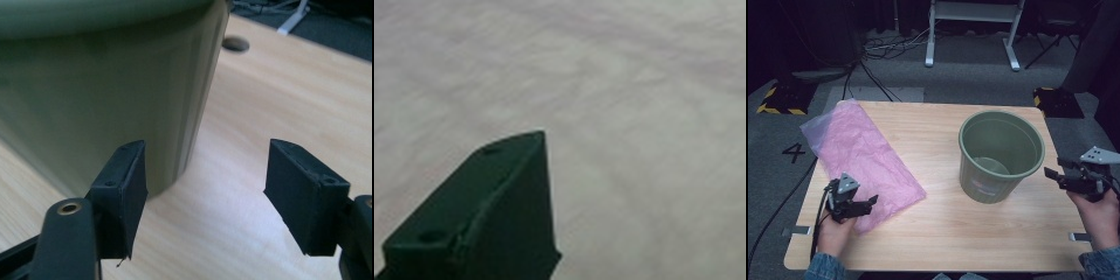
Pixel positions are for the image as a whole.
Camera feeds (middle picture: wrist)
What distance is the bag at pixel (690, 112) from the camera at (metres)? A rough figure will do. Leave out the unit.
0.16

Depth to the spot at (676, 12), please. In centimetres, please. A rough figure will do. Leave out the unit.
19

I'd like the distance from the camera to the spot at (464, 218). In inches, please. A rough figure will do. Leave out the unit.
3

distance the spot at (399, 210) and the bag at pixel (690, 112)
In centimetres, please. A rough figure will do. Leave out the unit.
8

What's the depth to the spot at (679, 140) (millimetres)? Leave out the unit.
160

